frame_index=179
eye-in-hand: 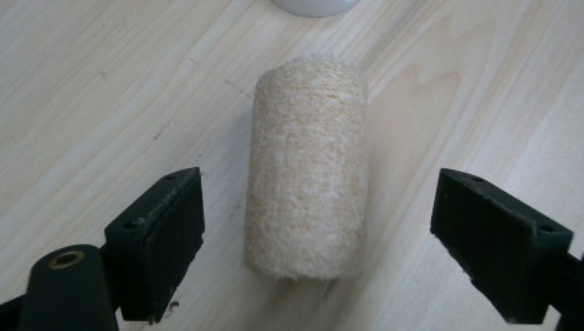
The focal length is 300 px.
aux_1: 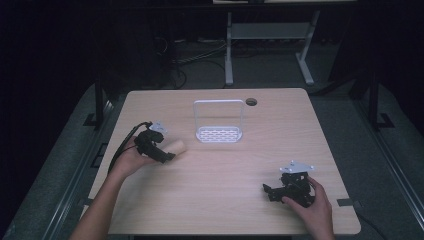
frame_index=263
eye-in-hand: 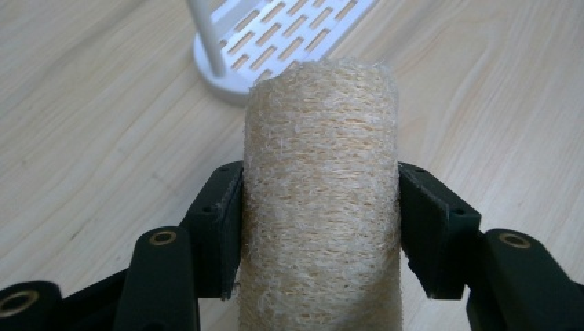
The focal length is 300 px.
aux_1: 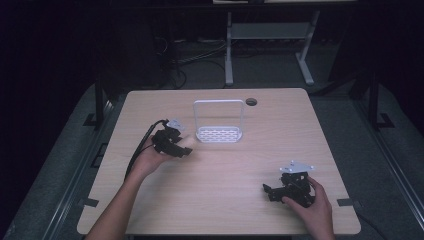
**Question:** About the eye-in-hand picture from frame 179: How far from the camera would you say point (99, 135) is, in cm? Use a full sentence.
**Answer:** From the look of it, point (99, 135) is 16 centimeters from the camera.

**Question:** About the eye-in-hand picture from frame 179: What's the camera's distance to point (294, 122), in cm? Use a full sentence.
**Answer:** The camera's distance to point (294, 122) comes out to 11 centimeters.

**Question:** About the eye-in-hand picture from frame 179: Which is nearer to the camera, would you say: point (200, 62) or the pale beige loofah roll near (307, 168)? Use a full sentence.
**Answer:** In the depth comparison of point (200, 62) and the pale beige loofah roll near (307, 168), the closer one is the pale beige loofah roll near (307, 168).

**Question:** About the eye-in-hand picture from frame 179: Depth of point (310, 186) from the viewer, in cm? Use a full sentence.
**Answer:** Relative to the camera, point (310, 186) sits at a depth of 10 centimeters.

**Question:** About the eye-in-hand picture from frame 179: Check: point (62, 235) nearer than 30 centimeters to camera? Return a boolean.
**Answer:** true

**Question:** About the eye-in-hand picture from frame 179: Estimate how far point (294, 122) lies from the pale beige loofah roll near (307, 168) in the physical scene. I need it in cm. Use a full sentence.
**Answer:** The vector from the pale beige loofah roll near (307, 168) to point (294, 122) has a length of 2 centimeters.

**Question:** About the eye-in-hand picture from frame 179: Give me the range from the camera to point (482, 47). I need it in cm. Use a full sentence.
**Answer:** The depth of point (482, 47) is 17 centimeters.

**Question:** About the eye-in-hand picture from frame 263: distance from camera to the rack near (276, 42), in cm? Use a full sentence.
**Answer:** From where the picture was taken, the rack near (276, 42) is about 19 centimeters away.

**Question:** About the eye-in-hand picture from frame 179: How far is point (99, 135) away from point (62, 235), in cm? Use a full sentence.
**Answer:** The direct distance between point (99, 135) and point (62, 235) works out to 5 centimeters.

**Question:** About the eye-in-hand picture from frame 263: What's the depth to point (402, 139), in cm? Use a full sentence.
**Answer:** The depth at point (402, 139) is 17 centimeters.

